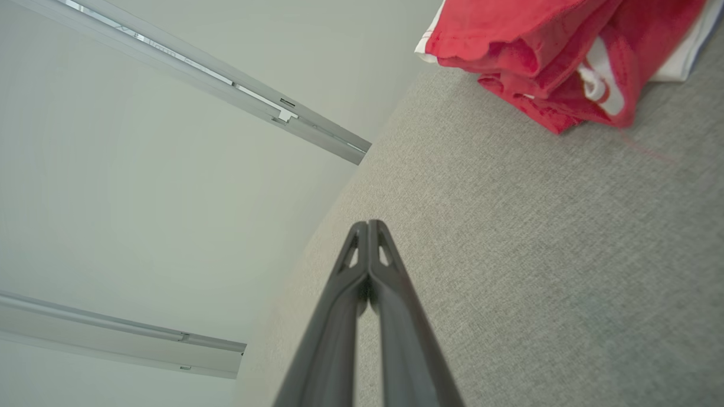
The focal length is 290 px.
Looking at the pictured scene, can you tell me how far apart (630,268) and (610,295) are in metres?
0.014

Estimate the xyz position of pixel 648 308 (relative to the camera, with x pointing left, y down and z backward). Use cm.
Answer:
(-11.2, 4.1, -11.0)

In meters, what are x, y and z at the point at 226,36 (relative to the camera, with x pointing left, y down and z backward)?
(0.278, -0.343, -0.593)

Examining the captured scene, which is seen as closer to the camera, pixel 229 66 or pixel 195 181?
pixel 229 66

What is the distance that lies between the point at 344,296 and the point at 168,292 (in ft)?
3.849

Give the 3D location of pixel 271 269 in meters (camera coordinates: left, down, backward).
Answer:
(0.307, 0.226, -0.999)

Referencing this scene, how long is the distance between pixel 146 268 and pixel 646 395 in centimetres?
114.7

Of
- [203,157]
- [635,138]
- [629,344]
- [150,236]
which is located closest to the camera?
[629,344]

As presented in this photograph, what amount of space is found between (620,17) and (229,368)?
1.454 metres

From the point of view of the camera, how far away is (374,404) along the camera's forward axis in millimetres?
218

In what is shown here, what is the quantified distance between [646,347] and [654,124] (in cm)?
9.6

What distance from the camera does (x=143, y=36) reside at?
564 millimetres

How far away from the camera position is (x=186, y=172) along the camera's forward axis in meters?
0.748

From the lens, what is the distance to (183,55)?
1.955ft

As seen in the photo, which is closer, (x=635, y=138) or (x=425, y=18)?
(x=635, y=138)

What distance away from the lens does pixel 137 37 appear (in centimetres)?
56.2

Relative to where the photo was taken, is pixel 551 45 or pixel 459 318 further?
pixel 459 318

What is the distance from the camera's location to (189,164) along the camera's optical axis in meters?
0.738

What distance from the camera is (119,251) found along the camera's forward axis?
0.866m

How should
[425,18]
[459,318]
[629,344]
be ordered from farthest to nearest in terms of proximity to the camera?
[425,18], [459,318], [629,344]

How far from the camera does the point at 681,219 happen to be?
11.0 cm

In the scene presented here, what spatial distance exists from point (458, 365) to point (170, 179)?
82.2 centimetres

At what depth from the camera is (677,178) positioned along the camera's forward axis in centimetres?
11.5
